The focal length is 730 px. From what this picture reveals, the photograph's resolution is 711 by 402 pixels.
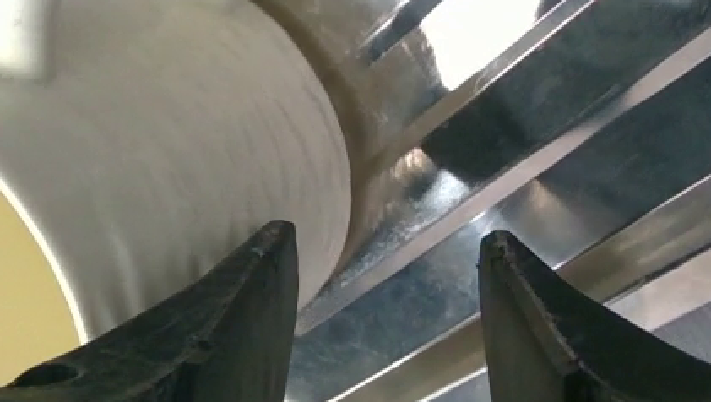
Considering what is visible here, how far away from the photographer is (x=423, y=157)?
0.575 ft

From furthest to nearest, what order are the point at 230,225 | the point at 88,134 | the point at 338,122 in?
the point at 338,122 > the point at 230,225 > the point at 88,134

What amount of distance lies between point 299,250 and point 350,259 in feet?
0.111

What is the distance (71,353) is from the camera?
8.7 cm

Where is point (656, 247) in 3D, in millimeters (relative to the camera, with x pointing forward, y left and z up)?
(159, -67, -10)

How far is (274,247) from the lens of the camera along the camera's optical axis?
13.3 cm

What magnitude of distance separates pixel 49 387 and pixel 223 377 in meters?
0.023

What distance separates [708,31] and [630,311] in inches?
2.52

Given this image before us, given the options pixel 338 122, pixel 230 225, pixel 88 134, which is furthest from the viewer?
pixel 338 122

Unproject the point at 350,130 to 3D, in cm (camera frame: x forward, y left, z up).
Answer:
(18.1, 0.1, 1.8)

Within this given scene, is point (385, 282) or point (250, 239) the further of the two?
point (385, 282)

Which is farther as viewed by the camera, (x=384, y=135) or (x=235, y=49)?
(x=384, y=135)

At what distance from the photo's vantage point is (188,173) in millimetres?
134

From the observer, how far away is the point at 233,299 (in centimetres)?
10.4

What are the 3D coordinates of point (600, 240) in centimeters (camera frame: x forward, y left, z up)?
(16.4, -5.6, -0.9)

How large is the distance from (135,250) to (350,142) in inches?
2.83

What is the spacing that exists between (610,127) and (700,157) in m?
0.019

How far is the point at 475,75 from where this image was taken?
16.2 cm

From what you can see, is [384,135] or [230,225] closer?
[230,225]

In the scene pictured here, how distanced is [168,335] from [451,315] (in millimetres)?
109

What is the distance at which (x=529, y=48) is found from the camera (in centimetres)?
15.4

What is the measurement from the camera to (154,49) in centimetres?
14.2

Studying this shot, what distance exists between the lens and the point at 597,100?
0.152 m
